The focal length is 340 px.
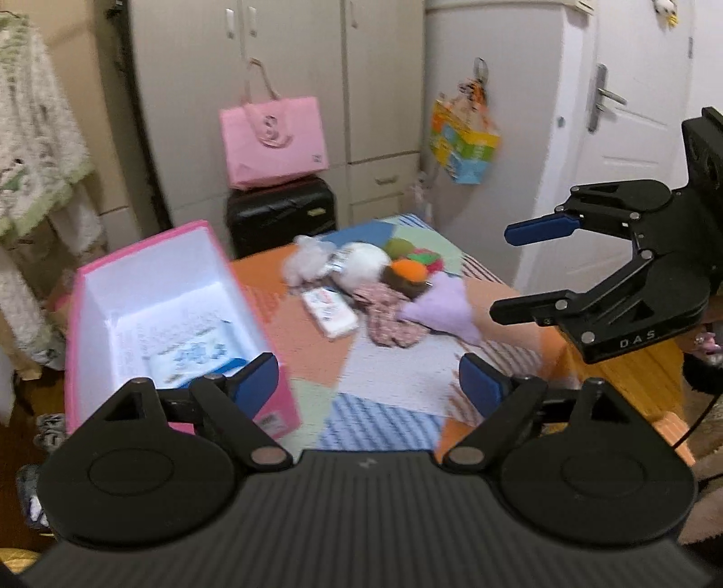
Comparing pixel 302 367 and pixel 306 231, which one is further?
pixel 306 231

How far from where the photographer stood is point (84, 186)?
2.871 feet

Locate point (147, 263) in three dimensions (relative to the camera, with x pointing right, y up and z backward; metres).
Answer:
(-0.301, 0.023, -0.399)

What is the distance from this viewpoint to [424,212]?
139.4 cm

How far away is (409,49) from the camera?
106.6 cm

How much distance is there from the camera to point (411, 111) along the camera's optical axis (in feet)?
4.072

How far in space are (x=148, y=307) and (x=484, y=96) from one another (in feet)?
3.509

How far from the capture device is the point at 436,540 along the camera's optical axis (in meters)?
0.039

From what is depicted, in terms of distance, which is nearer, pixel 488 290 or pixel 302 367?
pixel 302 367

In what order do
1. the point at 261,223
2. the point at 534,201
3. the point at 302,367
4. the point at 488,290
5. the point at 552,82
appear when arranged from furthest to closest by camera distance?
the point at 261,223
the point at 534,201
the point at 552,82
the point at 488,290
the point at 302,367

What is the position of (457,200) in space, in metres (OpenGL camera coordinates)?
(0.359, 0.310, -1.252)

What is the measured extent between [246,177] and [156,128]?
36.0cm

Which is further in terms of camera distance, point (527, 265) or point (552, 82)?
point (527, 265)

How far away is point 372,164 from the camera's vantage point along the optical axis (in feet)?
4.308

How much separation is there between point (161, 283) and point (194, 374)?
0.567ft

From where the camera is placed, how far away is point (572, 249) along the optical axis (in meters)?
1.072

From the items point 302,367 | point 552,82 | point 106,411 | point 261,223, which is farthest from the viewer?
point 261,223

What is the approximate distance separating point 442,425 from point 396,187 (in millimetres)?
1254

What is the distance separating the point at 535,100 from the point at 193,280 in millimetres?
936

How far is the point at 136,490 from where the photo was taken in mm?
42

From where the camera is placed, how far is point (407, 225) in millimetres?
621

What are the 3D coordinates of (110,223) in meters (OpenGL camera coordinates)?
(-0.972, 0.216, -1.010)

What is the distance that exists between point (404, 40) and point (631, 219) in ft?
4.054
